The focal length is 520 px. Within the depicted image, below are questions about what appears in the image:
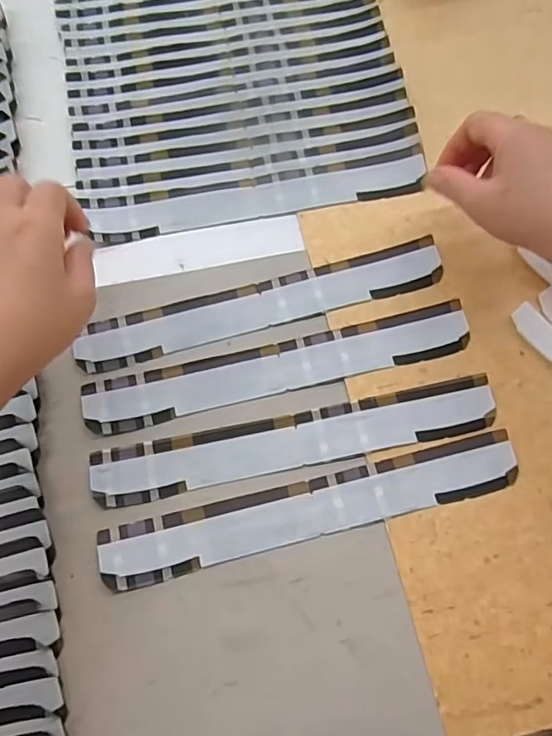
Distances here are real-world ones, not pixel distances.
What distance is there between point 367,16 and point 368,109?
3.73 inches

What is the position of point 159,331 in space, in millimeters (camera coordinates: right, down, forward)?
(-80, -25, 361)

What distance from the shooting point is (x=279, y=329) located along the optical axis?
1.192 ft

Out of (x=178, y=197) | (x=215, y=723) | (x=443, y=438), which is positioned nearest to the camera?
(x=215, y=723)

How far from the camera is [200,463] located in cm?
33.3

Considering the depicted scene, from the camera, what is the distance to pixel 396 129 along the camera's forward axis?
406mm

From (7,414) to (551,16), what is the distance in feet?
1.769

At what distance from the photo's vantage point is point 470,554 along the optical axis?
319 mm

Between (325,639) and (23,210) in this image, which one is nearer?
(23,210)

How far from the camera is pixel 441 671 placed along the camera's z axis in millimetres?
298

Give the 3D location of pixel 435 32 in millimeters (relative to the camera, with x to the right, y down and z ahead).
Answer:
(136, -285, 446)

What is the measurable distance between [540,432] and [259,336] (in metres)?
0.197

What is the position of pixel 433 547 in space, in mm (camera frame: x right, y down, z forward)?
(96, 109, 320)

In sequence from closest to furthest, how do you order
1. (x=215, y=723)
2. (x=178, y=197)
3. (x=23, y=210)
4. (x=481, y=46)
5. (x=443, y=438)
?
(x=23, y=210) → (x=215, y=723) → (x=443, y=438) → (x=178, y=197) → (x=481, y=46)

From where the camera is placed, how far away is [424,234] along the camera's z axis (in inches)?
15.07

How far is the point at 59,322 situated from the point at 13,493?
12.4cm

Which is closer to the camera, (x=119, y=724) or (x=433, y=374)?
(x=119, y=724)

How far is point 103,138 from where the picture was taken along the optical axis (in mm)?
400

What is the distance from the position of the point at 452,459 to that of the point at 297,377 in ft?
0.372

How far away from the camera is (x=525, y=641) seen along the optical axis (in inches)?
12.01

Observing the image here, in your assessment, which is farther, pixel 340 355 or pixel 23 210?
pixel 340 355

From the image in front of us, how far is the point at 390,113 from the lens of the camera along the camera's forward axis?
41.1 cm

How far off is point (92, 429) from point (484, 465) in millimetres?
251
